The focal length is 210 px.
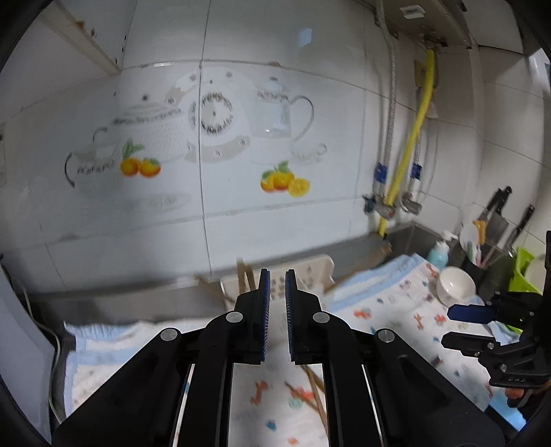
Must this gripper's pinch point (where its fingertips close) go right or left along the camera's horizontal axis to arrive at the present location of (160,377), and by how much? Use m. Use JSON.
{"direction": "left", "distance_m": 0.035}

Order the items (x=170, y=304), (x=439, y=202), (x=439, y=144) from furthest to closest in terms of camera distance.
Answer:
1. (x=439, y=202)
2. (x=439, y=144)
3. (x=170, y=304)

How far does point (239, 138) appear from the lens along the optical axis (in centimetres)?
30.7

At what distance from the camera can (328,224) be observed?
0.462m

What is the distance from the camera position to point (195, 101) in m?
0.255

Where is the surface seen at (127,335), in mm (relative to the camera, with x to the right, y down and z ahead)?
(-287, 217, 289)

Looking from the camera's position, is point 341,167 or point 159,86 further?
point 341,167

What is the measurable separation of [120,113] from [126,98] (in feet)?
0.074

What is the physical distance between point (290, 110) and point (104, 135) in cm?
29.8

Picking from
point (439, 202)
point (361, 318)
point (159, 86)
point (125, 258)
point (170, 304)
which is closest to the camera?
point (159, 86)

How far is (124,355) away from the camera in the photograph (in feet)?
0.869

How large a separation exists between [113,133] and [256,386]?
1.460 feet

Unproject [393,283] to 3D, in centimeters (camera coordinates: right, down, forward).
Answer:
(32.2, 16.9, 50.8)

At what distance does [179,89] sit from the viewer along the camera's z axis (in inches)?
9.30

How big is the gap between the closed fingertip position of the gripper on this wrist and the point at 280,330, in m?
0.253

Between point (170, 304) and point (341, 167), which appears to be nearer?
point (170, 304)

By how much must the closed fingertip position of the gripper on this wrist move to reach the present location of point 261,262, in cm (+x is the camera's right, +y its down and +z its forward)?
(-3.1, 4.6, 28.7)

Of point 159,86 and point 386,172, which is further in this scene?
point 386,172

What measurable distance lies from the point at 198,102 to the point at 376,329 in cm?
53.1

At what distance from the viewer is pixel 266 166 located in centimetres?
34.7

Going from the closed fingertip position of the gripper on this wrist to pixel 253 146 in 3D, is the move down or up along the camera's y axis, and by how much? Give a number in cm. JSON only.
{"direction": "up", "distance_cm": 15.6}

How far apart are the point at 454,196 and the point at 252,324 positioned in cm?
68.6

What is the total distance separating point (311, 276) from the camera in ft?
1.275

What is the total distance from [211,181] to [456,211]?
26.36 inches

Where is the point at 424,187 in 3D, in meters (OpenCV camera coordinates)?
(0.483, -0.115, 0.574)

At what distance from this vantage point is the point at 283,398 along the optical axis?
0.251m

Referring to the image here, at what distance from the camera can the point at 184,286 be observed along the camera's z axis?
334 mm
